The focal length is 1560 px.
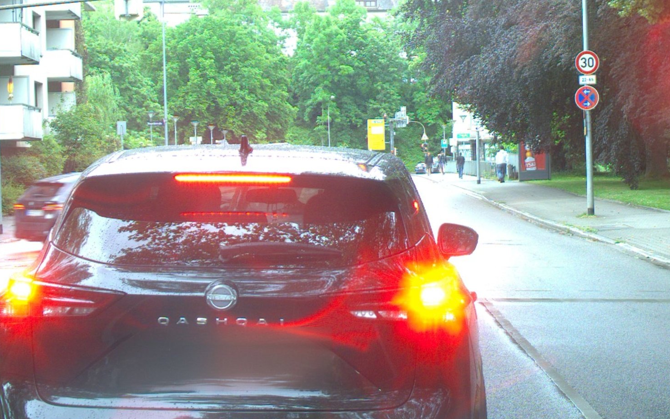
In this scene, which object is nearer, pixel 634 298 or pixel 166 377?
pixel 166 377

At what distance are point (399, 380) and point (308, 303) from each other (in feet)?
1.29

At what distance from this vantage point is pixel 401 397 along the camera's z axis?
16.9 feet

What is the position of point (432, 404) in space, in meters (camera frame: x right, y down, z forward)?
(0.33, 0.64, 5.20)

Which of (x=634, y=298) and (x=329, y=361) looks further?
(x=634, y=298)

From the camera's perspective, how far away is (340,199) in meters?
5.04

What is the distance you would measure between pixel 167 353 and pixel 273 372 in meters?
0.35

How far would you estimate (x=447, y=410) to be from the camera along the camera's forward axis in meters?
5.20

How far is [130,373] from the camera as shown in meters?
5.16

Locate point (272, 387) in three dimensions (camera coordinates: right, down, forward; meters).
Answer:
(-0.21, 0.58, 5.15)

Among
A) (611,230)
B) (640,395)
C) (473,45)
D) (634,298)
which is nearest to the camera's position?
(640,395)

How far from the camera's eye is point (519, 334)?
1409 cm

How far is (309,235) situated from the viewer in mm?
5168

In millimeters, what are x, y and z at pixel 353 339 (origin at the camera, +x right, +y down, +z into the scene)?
(62, 425, 5165)

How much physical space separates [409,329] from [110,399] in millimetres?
1019

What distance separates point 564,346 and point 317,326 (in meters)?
8.64

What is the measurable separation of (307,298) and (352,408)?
39 centimetres

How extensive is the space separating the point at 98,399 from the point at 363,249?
3.31 ft

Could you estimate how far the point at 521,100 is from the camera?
2354 inches

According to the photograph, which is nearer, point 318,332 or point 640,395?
point 318,332

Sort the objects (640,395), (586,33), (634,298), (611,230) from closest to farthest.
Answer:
(640,395)
(634,298)
(611,230)
(586,33)

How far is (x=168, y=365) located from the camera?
16.9 ft

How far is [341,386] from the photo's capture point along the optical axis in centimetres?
512
